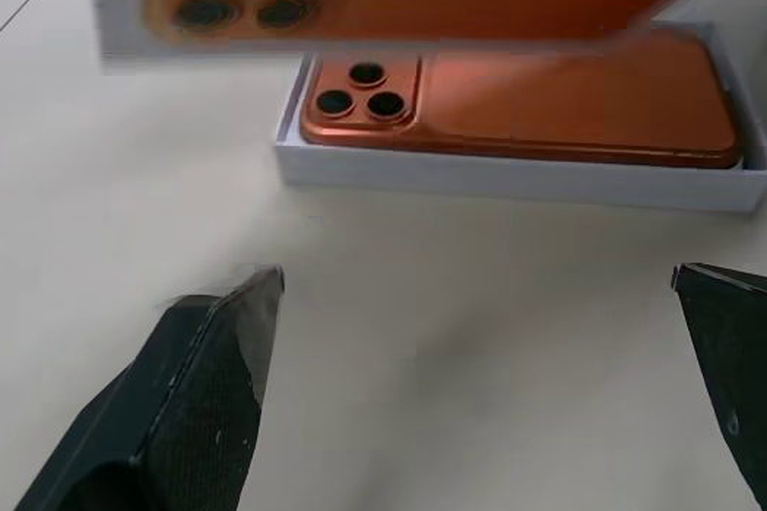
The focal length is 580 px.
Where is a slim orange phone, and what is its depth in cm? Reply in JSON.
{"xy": [460, 97], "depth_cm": 20.2}
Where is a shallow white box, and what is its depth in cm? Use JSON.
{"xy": [735, 189], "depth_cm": 18.7}
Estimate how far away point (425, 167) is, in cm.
19.3
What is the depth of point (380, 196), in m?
0.200
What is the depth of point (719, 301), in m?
0.088
